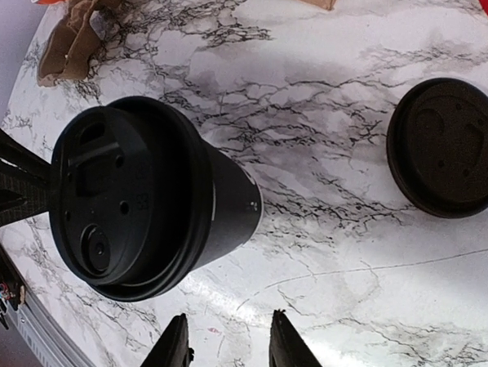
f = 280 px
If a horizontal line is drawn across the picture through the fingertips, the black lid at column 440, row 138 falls above it.
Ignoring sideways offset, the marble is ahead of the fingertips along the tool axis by 148 millimeters.
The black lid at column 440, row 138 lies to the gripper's right.
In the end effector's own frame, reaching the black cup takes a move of 25 millimeters to the left, 44 millimeters up and 14 millimeters forward.
